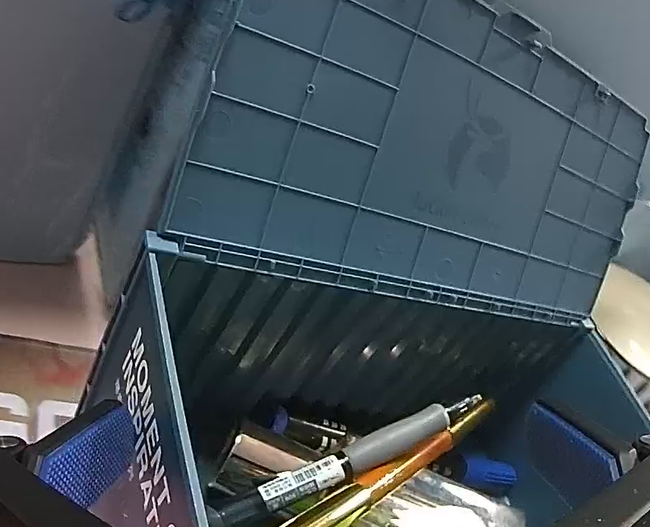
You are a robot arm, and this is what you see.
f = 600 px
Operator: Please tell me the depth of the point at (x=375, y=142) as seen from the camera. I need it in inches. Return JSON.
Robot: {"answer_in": 7.1}
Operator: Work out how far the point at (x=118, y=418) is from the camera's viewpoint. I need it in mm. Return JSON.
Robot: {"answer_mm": 123}
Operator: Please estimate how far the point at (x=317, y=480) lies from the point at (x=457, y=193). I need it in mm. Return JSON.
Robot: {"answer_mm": 103}
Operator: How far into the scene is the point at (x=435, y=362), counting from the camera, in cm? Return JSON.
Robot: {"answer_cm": 22.2}
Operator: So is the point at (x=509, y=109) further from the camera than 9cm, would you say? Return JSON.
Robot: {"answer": true}
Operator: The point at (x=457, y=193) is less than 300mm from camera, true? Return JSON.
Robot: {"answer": true}
